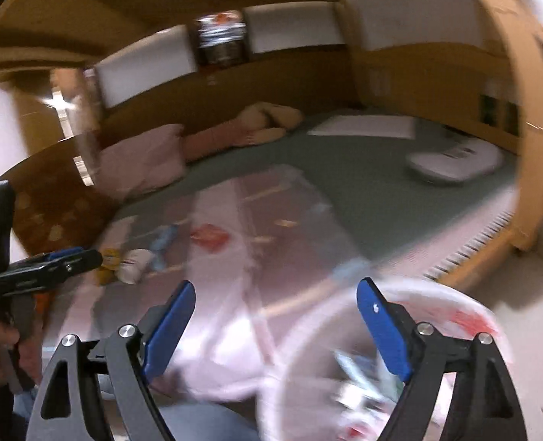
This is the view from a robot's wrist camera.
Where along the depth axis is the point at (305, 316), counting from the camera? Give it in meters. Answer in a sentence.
The camera sees the point at (305, 316) at a depth of 0.327 m.
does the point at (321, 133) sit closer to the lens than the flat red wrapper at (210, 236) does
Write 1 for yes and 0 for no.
0
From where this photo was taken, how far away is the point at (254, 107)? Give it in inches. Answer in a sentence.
From the lens, the point at (254, 107) is about 47.5 in away.
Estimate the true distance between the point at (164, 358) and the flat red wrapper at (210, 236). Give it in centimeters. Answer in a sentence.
The actual distance between the point at (164, 358) and the flat red wrapper at (210, 236) is close to 49.9 cm.
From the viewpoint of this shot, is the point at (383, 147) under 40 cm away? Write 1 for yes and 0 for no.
0
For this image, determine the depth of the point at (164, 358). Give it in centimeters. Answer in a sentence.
The point at (164, 358) lies at roughly 7.5 cm from the camera.
